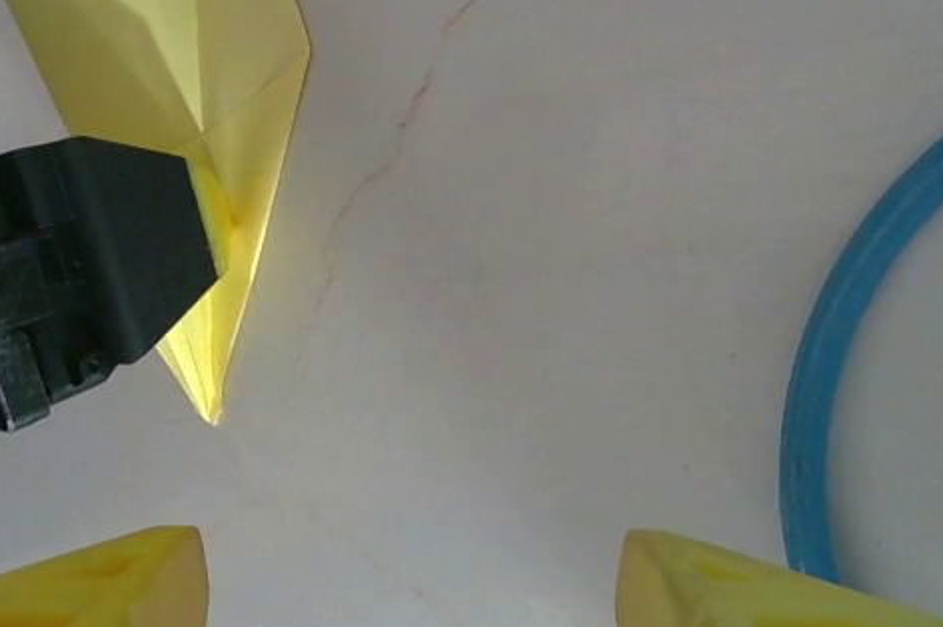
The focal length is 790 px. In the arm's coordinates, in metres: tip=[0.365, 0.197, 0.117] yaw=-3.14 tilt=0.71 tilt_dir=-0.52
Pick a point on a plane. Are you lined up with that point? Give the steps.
Plane: at (166, 26)
Where the gripper would land if lowered vertically: (689, 387)
Gap right in the image ≈ -0.171 m
Gap up in the image ≈ 0.095 m
Image right, in the arm's axes = (cos(yaw), sin(yaw)) = (cos(-3.14), sin(-3.14)) = (-1.000, -0.002)
Image up, in the arm's axes = (-sin(yaw), cos(yaw)) = (0.002, -1.000)
Move = gap right × image right + gap up × image up = -0.171 × (-1.000, -0.002) + 0.095 × (0.002, -1.000) = (0.171, -0.095) m
New position = tip + move = (0.365, 0.197) + (0.171, -0.095) = (0.536, 0.102) m
Length of the move = √(0.171² + (-0.095)²) = 0.196 m
Lined up (within 0.02 m)? 0.196 ≥ 0.02, so no
